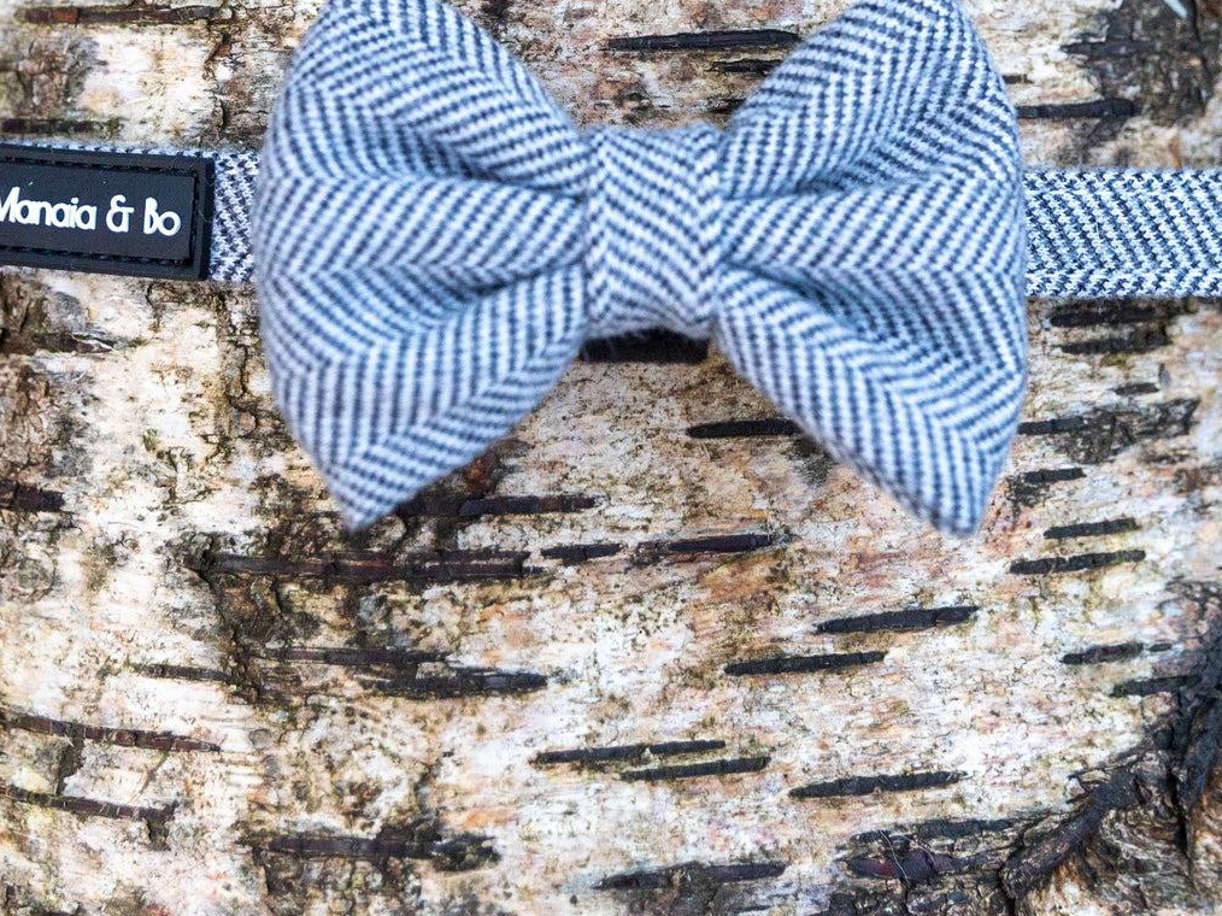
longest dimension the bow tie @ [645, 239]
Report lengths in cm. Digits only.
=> 9.3
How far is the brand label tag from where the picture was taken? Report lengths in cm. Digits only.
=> 31.9
